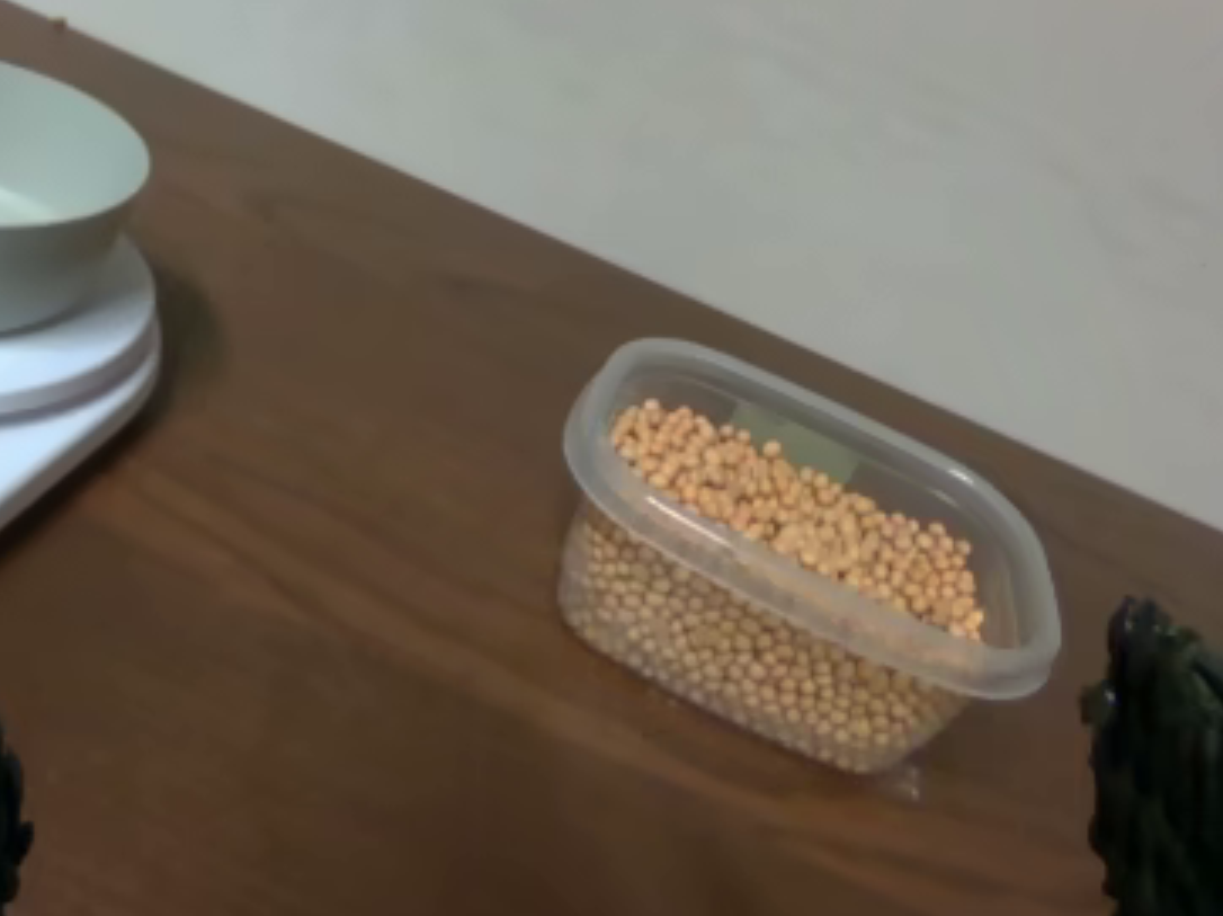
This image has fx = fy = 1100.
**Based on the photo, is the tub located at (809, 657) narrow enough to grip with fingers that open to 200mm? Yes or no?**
yes

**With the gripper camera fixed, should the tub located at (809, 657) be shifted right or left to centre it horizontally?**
left

